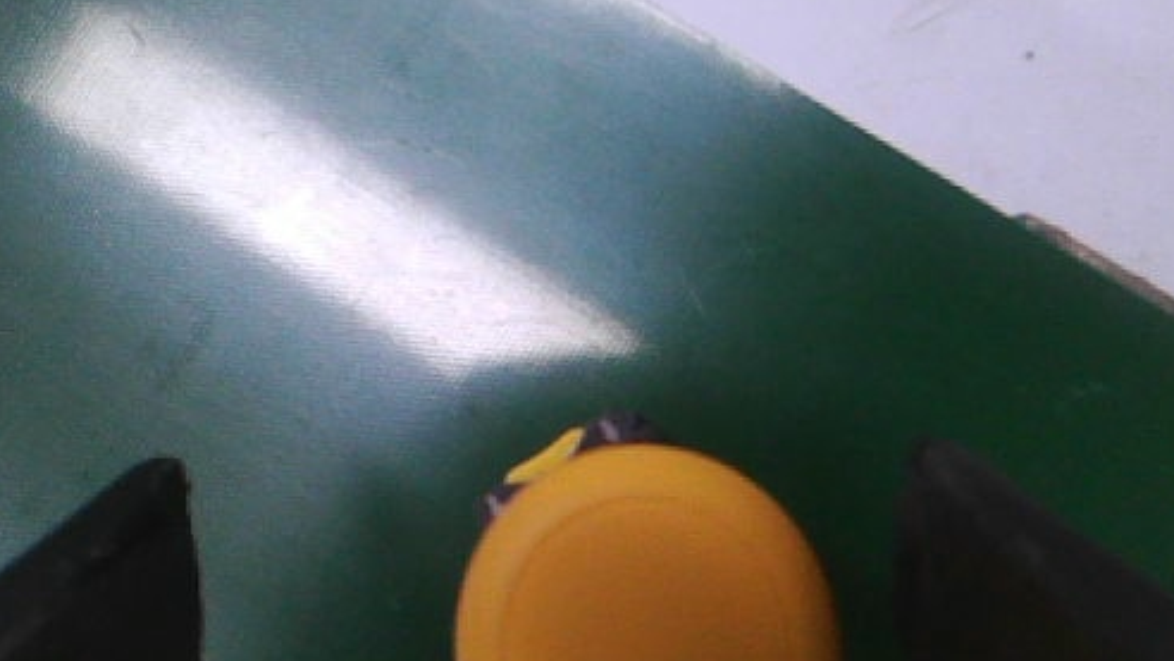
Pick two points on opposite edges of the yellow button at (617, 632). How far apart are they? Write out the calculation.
Real size ≈ 3.8 cm
Edge pixels: (456, 632), (836, 632)
Size in pixels = 836 − 456 = 380 px
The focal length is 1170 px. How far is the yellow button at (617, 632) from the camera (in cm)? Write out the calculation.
Distance = focal length × real size / size in pixels = 1170 × 3.8 / 380 = 11.7 cm
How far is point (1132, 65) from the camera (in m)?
0.272
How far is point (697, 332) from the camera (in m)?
0.195
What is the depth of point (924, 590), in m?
0.108
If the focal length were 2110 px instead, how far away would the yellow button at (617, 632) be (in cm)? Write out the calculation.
Distance = focal length × real size / size in pixels = 2110 × 3.8 / 380 = 21.1 cm
